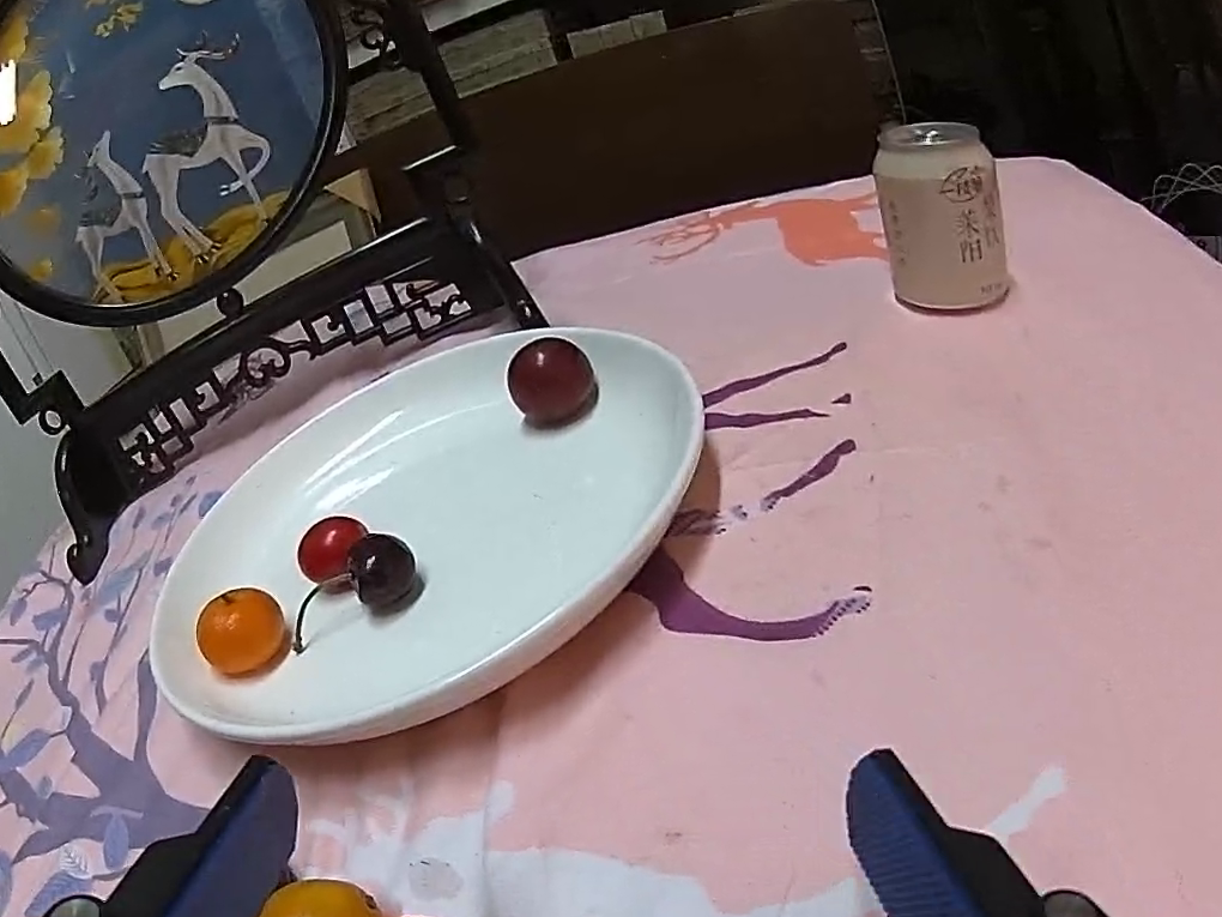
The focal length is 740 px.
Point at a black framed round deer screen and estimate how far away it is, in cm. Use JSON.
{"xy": [144, 125], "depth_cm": 37.3}
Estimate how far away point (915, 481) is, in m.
0.248
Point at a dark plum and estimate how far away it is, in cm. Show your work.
Pixel: (551, 381)
Edge pixels: (533, 342), (570, 424)
Apparent size = √((570 − 533)² + (424 − 342)²) = 90 px
True size ≈ 4.3 cm
Distance from the camera = focal length × true size / apparent size = 740 × 4.3 / 90 = 35.4 cm
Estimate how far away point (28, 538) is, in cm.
114.8
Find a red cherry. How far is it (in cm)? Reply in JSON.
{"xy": [330, 547], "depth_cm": 29.6}
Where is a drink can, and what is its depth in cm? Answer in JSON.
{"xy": [943, 215], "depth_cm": 29.3}
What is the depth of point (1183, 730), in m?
0.140
